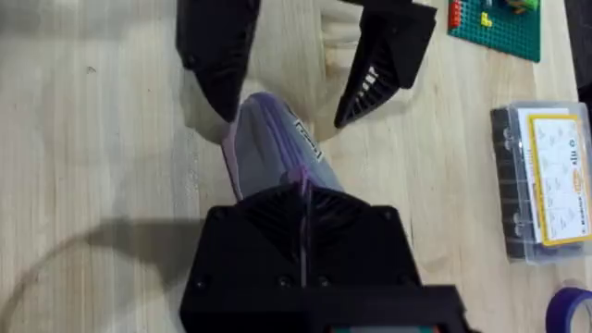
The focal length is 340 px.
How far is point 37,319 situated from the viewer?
0.862 feet

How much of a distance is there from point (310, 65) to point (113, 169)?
0.216m

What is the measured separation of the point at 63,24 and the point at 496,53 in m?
0.496

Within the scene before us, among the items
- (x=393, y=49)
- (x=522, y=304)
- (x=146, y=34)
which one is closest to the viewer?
(x=393, y=49)

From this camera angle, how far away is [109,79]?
296 mm

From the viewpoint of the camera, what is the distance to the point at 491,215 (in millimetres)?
422

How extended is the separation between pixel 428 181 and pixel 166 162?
287 mm

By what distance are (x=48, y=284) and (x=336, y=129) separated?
11.34 inches

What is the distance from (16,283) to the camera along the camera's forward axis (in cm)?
26.1

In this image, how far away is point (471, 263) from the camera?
40.4cm

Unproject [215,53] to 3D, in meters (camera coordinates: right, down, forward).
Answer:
(-0.049, -0.062, 0.194)

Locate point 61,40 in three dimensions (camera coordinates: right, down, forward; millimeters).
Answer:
(-203, -103, 287)

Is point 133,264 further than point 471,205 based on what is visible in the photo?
No

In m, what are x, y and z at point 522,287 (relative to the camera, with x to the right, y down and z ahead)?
(0.280, 0.159, 0.426)

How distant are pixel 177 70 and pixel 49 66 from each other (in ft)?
0.330

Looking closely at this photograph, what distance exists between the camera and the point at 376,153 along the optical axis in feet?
1.236

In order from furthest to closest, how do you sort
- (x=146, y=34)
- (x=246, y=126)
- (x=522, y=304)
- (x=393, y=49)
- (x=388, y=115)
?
(x=522, y=304) > (x=388, y=115) > (x=146, y=34) > (x=246, y=126) > (x=393, y=49)

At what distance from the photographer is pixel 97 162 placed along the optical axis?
287mm

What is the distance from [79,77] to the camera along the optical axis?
0.289 m

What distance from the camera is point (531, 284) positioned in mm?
431

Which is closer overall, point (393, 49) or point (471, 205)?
point (393, 49)

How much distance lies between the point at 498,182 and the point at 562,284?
16.9 cm

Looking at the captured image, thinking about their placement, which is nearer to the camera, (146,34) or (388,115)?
(146,34)
